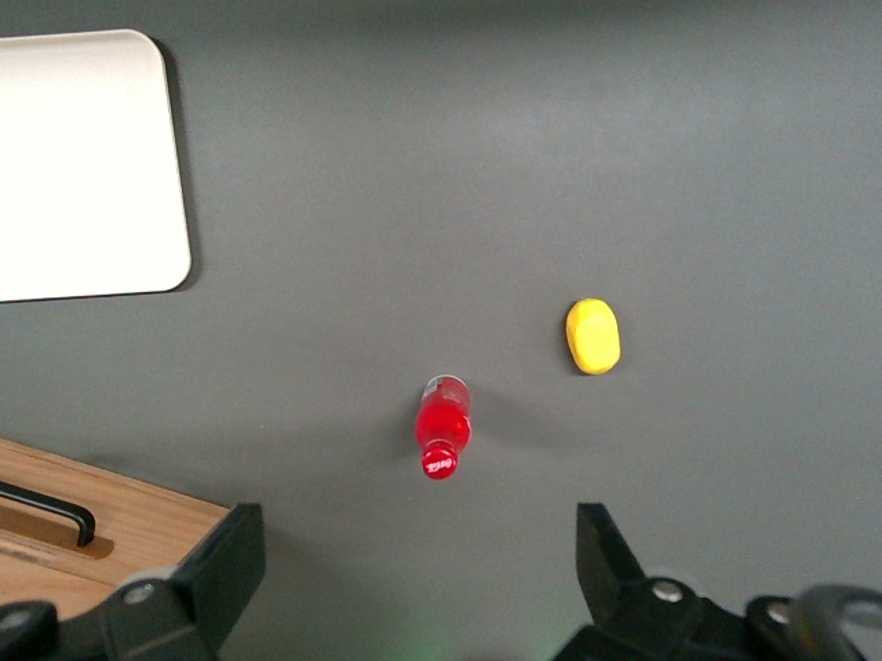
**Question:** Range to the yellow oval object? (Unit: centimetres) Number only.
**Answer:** 54.9

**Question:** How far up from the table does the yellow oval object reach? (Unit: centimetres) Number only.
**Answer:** 3.9

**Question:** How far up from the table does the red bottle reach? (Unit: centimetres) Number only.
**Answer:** 18.3

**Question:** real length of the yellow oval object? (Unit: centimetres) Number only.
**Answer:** 7.8

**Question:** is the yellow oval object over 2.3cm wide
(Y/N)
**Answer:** Y

